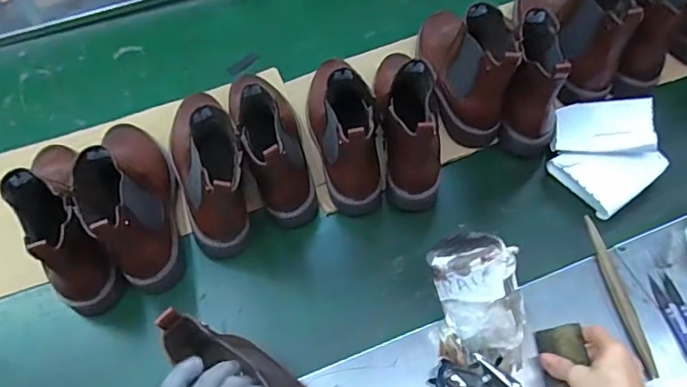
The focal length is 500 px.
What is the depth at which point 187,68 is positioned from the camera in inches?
35.94

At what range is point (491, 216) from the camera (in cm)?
71.3

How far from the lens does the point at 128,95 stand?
86.4 cm

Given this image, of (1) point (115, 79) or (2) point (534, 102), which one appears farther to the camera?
(1) point (115, 79)

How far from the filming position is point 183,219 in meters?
0.715

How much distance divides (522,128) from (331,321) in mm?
380

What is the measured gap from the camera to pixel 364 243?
700 millimetres

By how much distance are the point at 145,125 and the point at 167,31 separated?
0.830ft

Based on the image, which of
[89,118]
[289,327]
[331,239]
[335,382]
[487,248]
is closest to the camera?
[487,248]

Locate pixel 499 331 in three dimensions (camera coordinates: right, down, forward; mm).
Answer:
(156, 138, 498)

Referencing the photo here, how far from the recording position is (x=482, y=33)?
2.346ft

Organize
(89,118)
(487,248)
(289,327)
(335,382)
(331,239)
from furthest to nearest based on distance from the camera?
(89,118) > (331,239) > (289,327) > (335,382) > (487,248)

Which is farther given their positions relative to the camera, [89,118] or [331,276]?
[89,118]

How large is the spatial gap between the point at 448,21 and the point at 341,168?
0.395 metres

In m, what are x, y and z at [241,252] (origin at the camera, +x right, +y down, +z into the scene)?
(-0.145, 0.084, 0.709)

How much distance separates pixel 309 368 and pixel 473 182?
1.163 feet

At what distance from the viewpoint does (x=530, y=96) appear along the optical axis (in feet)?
2.187

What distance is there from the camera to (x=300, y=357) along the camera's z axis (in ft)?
2.011

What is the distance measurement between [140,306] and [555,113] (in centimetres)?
66.2

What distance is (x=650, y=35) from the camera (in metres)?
0.720

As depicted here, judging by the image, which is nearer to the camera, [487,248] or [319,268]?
[487,248]

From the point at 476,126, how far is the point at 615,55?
22.2cm

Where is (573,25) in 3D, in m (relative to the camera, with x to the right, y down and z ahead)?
(0.339, -0.247, 0.732)
